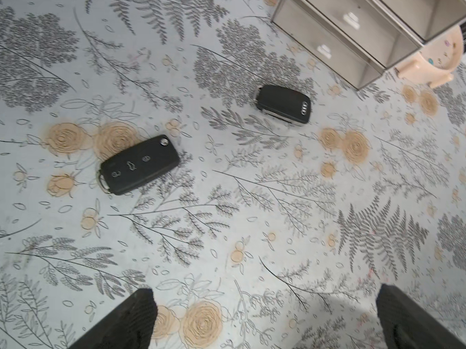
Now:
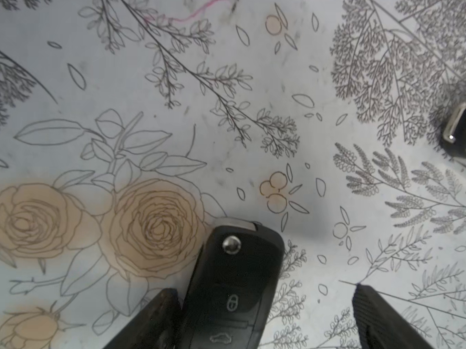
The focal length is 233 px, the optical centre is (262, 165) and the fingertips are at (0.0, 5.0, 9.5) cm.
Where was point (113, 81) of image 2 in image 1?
[99, 85]
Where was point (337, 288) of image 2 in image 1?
[211, 174]
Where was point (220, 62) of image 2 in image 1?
[144, 76]
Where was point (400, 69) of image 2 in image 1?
[229, 76]
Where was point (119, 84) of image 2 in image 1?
[102, 85]
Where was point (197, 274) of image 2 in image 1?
[141, 152]
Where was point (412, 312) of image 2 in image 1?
[259, 189]
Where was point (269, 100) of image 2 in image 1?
[167, 90]
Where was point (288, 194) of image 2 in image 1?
[179, 128]
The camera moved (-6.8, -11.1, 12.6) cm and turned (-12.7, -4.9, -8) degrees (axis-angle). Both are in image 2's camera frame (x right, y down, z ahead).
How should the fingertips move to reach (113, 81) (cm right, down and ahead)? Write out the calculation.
In image 1: (99, 85)
Lens distortion: small, but non-square pixels can throw off triangulation
Depth ≈ 8.5 cm
Right of the camera ≈ -5.5 cm
Down from the camera ≈ -2.9 cm
Offset = (right, down, depth) - fingertips = (-5.5, -2.9, 8.5) - (0.0, 5.0, 9.5) = (-5.5, -7.9, -1.0) cm
Is that point where the fingertips would close? no
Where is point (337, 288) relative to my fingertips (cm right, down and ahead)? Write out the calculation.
In image 1: (211, 174)
Lens distortion: small
With the camera's turn undone = (211, 174) rotated by (12.7, 4.9, 8) degrees = (234, 116)
Parallax in y = 116 - 288 = -172 px
Pixels from centre = 116 - 165 = -49 px
Depth = (focal length * move down - pixels from centre * move ahead) / parallax = (233 * (-11.1) - (-49) * 12.6) / (-172) = (-2586.3 - (-617.4)) / (-172) = -1968.9 / (-172) = 11.4 cm
Right of the camera ≈ 3.7 cm
Down from the camera ≈ 5.7 cm
Offset = (right, down, depth) - fingertips = (3.7, 5.7, 11.4) - (0.0, 5.0, 9.5) = (3.7, 0.7, 1.9) cm
Is that point where the fingertips would close? maybe
